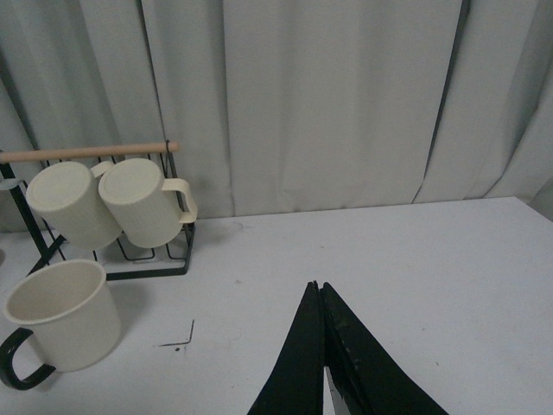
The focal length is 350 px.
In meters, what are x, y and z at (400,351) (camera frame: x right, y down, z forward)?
(0.140, 0.159, 0.388)

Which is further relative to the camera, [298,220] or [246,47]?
[298,220]

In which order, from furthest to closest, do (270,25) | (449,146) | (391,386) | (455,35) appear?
(449,146) → (455,35) → (270,25) → (391,386)

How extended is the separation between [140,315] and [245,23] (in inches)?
15.62

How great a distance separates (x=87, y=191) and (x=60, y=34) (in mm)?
212

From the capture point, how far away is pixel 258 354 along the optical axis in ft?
1.265

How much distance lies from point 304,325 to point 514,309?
0.482 meters

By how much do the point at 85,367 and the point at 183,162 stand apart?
31.3 centimetres

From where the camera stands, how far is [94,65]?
0.461 metres

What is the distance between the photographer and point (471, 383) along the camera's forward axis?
35.4 cm

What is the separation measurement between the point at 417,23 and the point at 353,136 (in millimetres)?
176

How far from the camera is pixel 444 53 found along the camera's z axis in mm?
482

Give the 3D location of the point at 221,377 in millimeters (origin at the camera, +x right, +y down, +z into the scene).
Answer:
(-58, 176, 362)

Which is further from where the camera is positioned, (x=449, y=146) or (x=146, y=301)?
(x=449, y=146)

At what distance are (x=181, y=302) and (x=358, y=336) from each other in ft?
1.380

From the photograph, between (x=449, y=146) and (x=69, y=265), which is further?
(x=449, y=146)

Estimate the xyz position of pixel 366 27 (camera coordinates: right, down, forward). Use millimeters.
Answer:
(122, -250, 463)

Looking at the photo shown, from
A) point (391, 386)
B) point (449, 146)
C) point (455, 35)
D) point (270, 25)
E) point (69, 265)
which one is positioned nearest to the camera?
point (391, 386)

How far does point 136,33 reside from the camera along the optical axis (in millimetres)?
430

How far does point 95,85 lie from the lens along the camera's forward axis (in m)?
0.476

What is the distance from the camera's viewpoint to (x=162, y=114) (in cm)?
49.7

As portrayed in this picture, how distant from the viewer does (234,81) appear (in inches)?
18.85

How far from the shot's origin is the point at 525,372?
0.364 m
